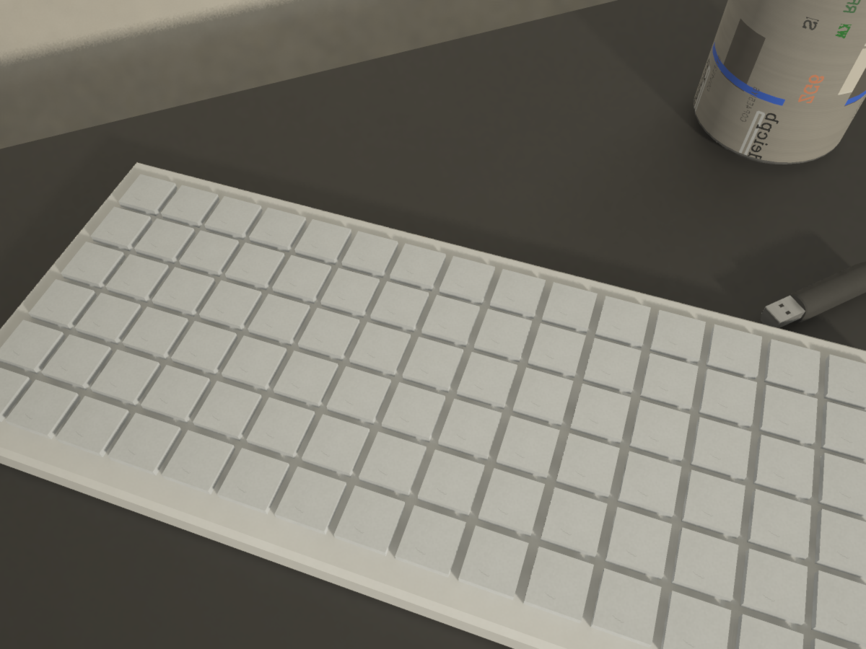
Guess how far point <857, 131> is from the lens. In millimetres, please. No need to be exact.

Around 338 millimeters.

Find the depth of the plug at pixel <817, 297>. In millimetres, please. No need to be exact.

The depth is 270 millimeters.

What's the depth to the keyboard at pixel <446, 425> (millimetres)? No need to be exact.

Somewhere near 235 millimeters.

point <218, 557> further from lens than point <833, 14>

no

